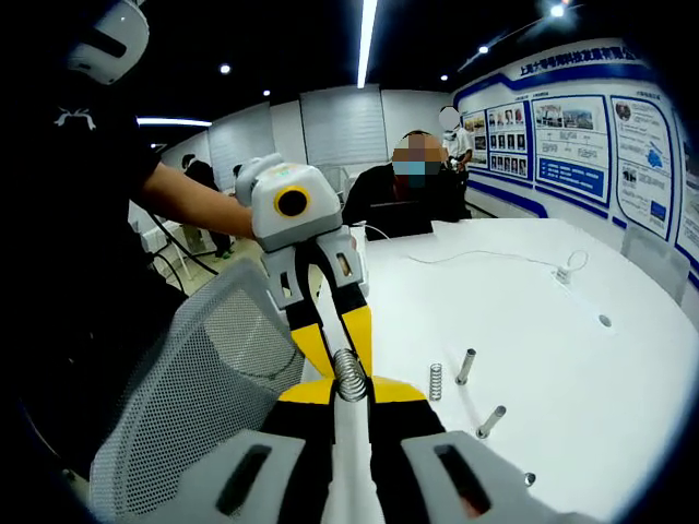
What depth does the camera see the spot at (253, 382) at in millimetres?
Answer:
About 272 mm from the camera.
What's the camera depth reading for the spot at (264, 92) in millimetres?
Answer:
Somewhere near 2926 mm.
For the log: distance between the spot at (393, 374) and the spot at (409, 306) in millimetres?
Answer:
~157 mm
